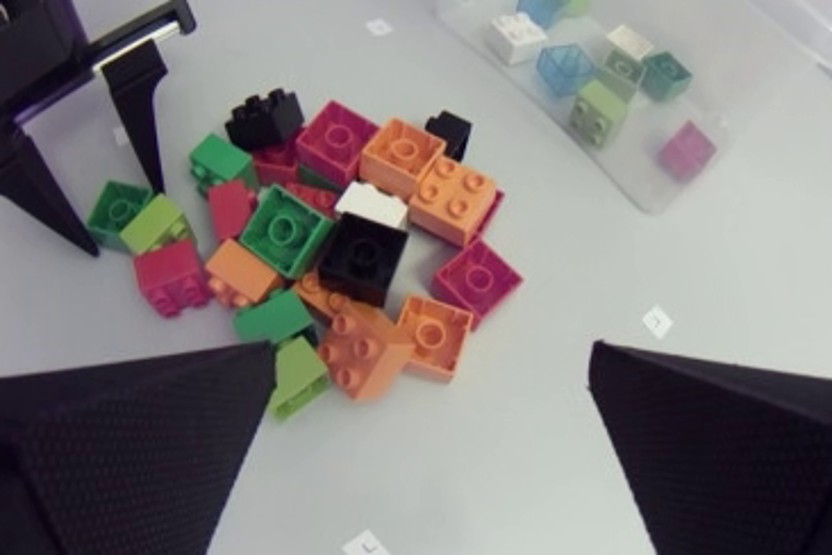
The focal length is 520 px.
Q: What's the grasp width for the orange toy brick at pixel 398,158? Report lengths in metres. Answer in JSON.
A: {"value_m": 0.031}
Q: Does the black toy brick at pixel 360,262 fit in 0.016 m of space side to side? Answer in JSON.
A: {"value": false}
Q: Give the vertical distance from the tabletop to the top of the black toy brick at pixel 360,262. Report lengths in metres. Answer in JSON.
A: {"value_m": 0.043}
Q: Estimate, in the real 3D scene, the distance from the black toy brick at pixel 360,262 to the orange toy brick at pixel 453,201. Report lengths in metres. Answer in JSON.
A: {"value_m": 0.052}
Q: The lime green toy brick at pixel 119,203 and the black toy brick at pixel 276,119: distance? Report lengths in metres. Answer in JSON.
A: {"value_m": 0.100}
